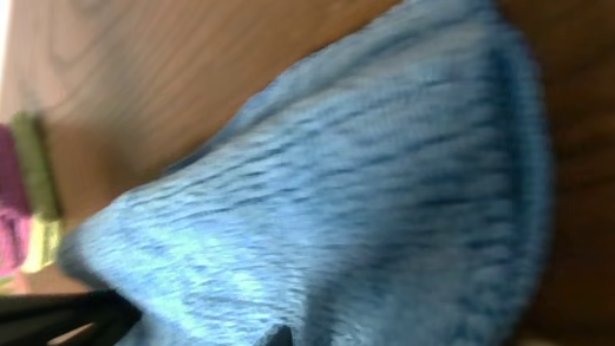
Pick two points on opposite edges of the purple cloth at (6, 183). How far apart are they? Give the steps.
Physical span: about 16.9 cm
Opposite edges: (2, 126), (14, 273)
Span in pixels = sqrt((14 - 2)^2 + (273 - 126)^2) = 147 px
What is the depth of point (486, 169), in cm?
7.4
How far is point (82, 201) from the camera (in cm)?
32.2
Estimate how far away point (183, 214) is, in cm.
14.9
